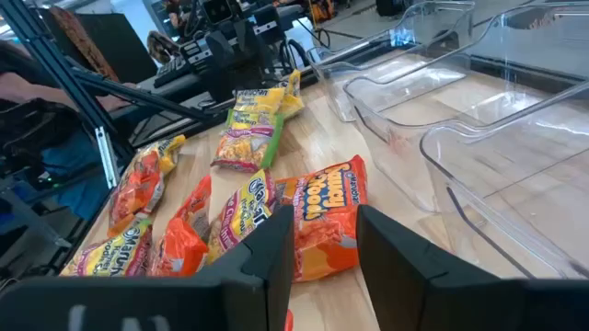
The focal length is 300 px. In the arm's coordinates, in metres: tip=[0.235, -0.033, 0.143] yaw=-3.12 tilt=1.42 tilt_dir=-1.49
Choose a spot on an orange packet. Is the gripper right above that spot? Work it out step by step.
Orange packet: at (326, 193)
Going straight down, the gripper lands: below the picture
Offset right in the picture ≈ -0.020 m
Offset up in the picture ≈ 0.172 m
Picture right, in the arm's axes = (cos(yaw), sin(yaw)) = (cos(-3.12), sin(-3.12)) = (-1.000, -0.022)
Picture up, in the arm's axes = (-sin(yaw), cos(yaw)) = (0.022, -1.000)
Move = offset right × picture right + offset up × picture up = -0.020 × (-1.000, -0.022) + 0.172 × (0.022, -1.000) = (0.024, -0.172) m
New position = tip + move = (0.235, -0.033) + (0.024, -0.172) = (0.259, -0.205) m
Distance to move = √(0.024² + (-0.172)²) = 0.174 m
Lined up (within 0.02 m)? 0.174 ≥ 0.02, so no
